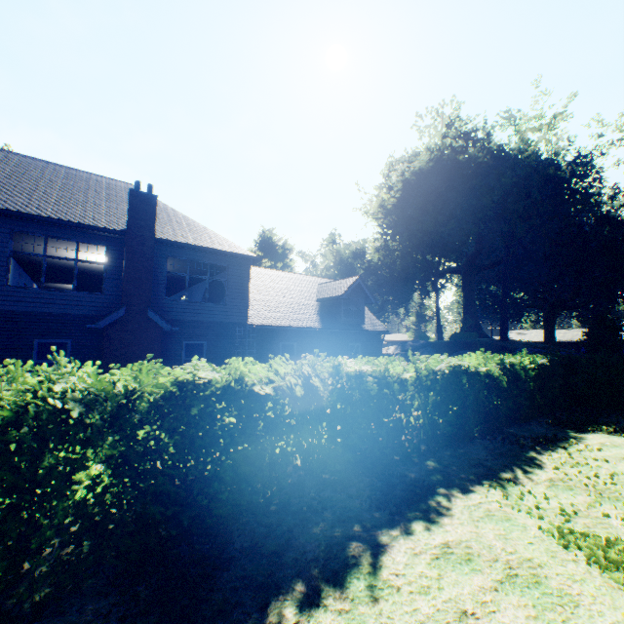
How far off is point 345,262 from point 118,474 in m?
64.6

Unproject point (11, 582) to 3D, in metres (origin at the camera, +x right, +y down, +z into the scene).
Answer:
(-3.52, 3.17, 3.65)

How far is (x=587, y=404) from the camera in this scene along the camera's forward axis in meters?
14.4

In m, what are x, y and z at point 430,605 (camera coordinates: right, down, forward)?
(1.31, 3.25, 3.45)

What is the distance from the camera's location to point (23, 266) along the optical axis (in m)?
18.3

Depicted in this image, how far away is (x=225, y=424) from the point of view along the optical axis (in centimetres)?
495

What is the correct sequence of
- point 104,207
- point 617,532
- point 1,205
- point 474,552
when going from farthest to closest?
point 104,207 > point 1,205 > point 617,532 > point 474,552

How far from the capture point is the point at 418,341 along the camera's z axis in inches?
1355

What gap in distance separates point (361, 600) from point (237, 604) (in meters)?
1.40

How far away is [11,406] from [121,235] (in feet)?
34.4

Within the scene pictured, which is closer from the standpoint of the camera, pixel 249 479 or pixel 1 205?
pixel 249 479

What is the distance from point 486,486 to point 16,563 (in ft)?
23.7

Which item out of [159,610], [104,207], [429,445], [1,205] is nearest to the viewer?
[159,610]

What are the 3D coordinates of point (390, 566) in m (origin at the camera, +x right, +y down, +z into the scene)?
(0.99, 3.23, 3.95)

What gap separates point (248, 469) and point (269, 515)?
76cm

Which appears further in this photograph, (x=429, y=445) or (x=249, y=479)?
(x=429, y=445)

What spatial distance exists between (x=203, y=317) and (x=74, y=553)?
1098 cm

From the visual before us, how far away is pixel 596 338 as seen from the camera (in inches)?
822

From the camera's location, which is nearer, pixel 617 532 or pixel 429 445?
pixel 617 532

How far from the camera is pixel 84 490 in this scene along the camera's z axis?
17.4 feet

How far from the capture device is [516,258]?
4719cm

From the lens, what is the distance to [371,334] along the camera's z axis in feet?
69.4

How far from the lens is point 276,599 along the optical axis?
355 centimetres
